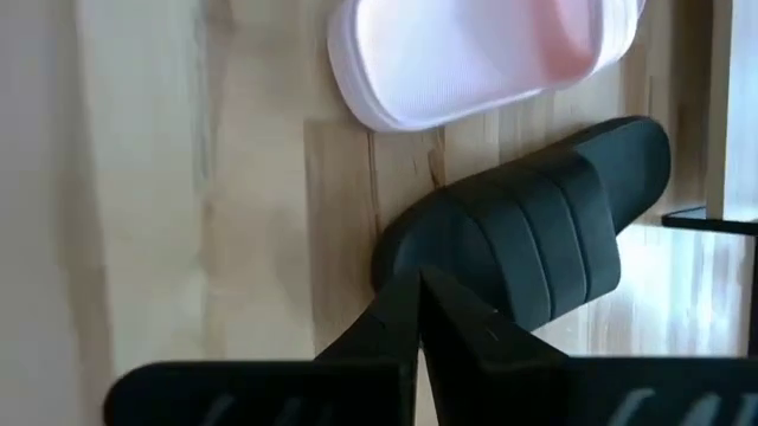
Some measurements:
1. Can you tell me the distance from the gripper's fingers to the black slide in millimeters? No need to be exact.
107 mm
